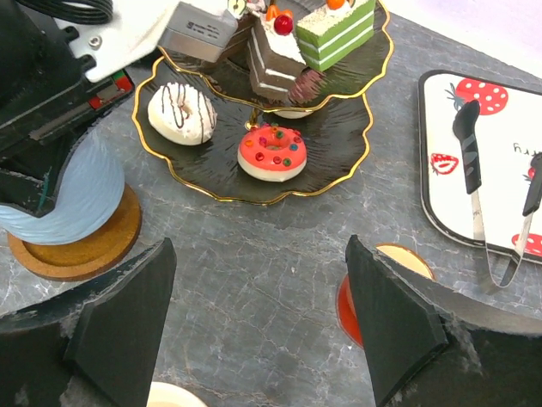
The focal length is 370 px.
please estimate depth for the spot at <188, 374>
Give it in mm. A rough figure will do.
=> The camera sees the spot at <188, 374> at a depth of 277 millimetres.
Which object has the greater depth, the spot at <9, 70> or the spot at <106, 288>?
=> Comparing the spot at <9, 70> with the spot at <106, 288>, the object at greater depth is the spot at <9, 70>.
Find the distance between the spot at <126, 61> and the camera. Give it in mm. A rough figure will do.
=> The camera is separated from the spot at <126, 61> by 157 millimetres.
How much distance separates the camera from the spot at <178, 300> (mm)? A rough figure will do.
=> Looking through the camera, the spot at <178, 300> is about 306 millimetres away.
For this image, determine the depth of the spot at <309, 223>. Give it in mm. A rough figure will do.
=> The depth of the spot at <309, 223> is 363 millimetres.
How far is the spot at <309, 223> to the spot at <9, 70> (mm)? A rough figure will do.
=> Measured point to point, the spot at <309, 223> and the spot at <9, 70> are 272 millimetres apart.
